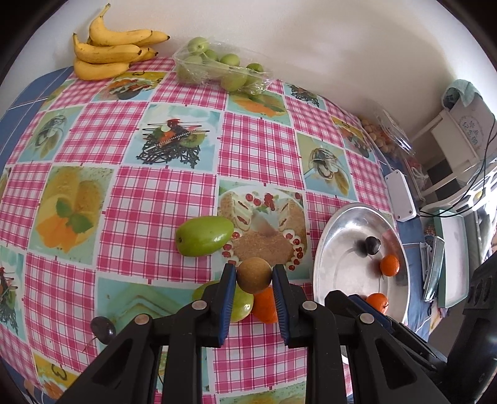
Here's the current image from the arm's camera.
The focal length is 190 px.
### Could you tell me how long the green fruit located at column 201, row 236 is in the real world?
Roughly 5.6 centimeters.

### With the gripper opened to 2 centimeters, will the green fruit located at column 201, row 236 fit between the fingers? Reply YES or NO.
NO.

